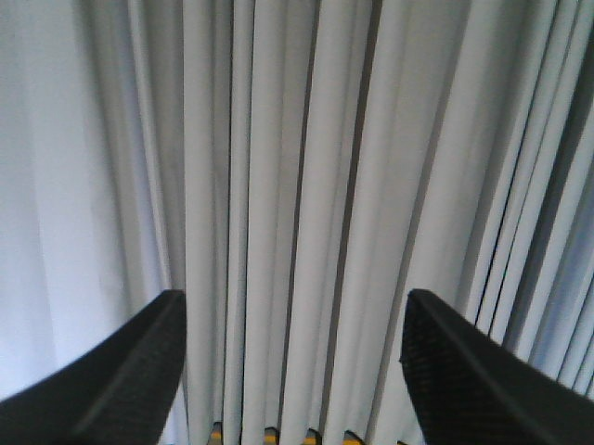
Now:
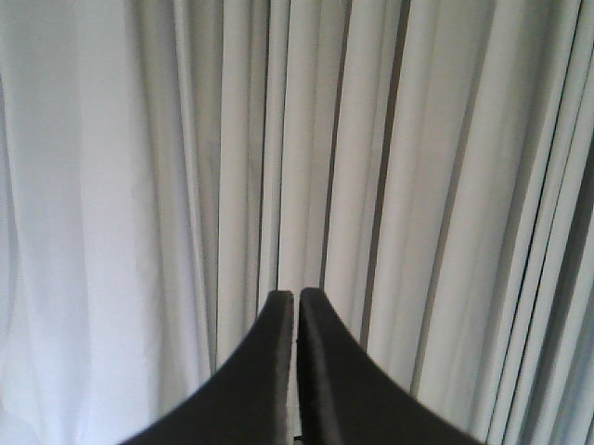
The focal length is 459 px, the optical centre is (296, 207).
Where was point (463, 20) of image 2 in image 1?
[435, 17]
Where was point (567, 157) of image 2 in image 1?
[536, 159]
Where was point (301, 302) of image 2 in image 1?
on the gripper
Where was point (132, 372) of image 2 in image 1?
hidden
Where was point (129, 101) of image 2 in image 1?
[83, 111]
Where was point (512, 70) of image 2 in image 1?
[484, 72]
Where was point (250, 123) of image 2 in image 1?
[215, 127]
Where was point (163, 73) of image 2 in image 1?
[119, 77]
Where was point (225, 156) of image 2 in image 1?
[191, 162]
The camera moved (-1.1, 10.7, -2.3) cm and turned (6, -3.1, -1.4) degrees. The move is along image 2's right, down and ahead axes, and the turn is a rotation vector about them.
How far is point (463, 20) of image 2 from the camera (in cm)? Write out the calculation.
Match in image 1: (435, 17)
Lens distortion: small
Corrected for the turn = (435, 17) rotated by (-6, 3.1, 1.4) degrees = (461, 72)
Parallax in y = 72 − 20 = 52 px
Pixels from centre = 72 − 207 = -135 px
Depth = (focal length × move down − pixels from centre × move ahead) ÷ parallax = (459 × 10.7 − (-135) × (-2.3)) ÷ 52 = (4911.3 − 310.5) ÷ 52 = 4600.8 ÷ 52 = 88.5 cm
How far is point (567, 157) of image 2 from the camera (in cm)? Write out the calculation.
Match in image 1: (536, 159)
Lens distortion: small
Corrected for the turn = (536, 159) rotated by (-6, 3.1, 1.4) degrees = (568, 213)
Parallax in y = 213 − 157 = 56 px
Pixels from centre = 213 − 207 = 6 px
Depth = (focal length × move down − pixels from centre × move ahead) ÷ parallax = (459 × 10.7 − 6 × (-2.3)) ÷ 56 = (4911.3 − (-13.8)) ÷ 56 = 4925.1 ÷ 56 = 87.9 cm
